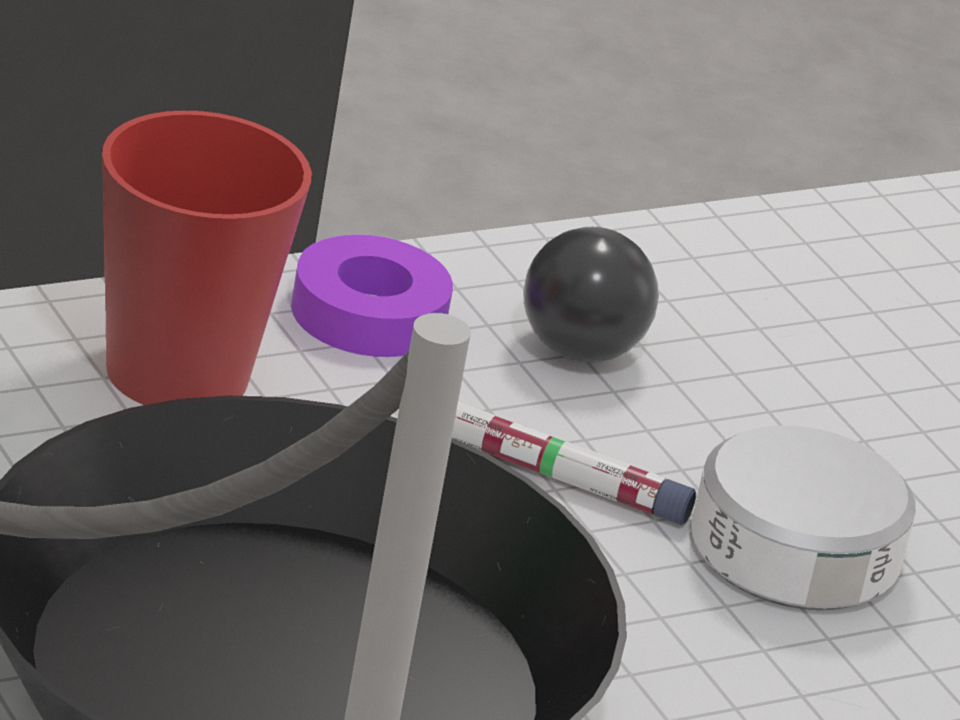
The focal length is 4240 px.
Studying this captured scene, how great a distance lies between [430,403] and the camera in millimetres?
1253

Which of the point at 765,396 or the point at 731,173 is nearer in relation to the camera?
the point at 765,396

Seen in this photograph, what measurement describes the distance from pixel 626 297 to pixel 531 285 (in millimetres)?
41

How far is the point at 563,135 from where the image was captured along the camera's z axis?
3.623 metres

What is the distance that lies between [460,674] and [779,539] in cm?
14.4

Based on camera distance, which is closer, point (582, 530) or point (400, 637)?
point (400, 637)

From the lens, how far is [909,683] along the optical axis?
5.321ft

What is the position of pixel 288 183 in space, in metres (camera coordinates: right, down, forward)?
(-0.076, -0.070, 1.694)

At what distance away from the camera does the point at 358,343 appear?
175.5cm

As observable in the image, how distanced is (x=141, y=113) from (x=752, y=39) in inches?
46.64

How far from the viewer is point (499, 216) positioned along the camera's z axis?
3.490 metres

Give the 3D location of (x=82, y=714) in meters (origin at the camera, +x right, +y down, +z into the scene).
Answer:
(-0.136, 0.121, 1.453)

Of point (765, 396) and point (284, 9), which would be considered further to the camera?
point (284, 9)

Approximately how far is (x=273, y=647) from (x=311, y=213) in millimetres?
1289

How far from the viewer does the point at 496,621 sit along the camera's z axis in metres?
1.607

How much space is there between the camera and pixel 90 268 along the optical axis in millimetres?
2801

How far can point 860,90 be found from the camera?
12.398 feet

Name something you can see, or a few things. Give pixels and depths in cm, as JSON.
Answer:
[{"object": "marker", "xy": [574, 464], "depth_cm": 169.1}]
